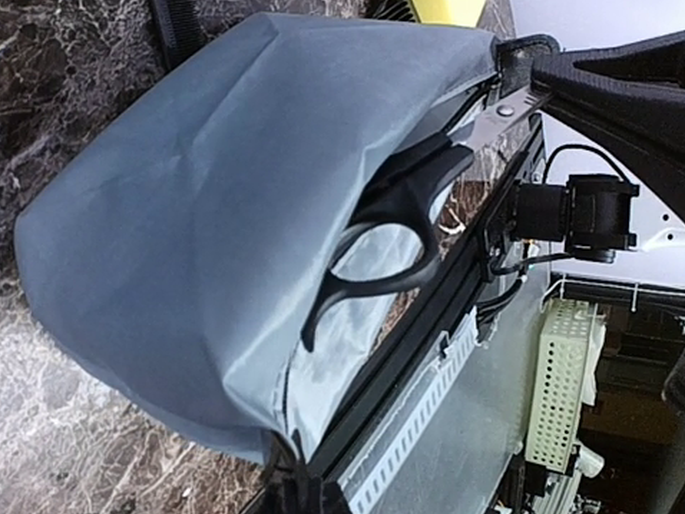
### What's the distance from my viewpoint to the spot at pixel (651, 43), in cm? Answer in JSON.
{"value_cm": 14.6}

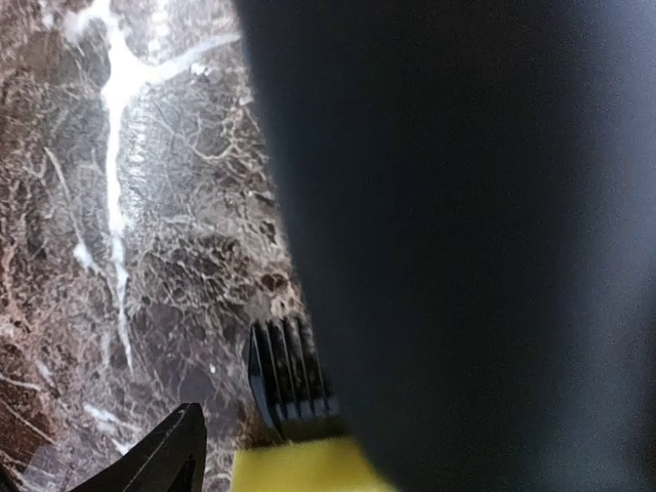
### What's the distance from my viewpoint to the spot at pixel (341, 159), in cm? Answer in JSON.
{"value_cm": 9.8}

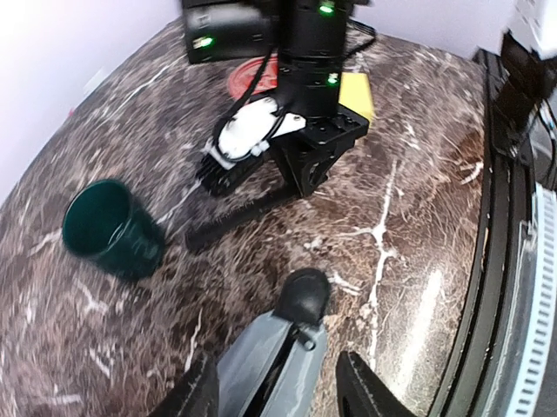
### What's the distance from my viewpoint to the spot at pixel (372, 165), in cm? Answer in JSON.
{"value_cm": 33.8}

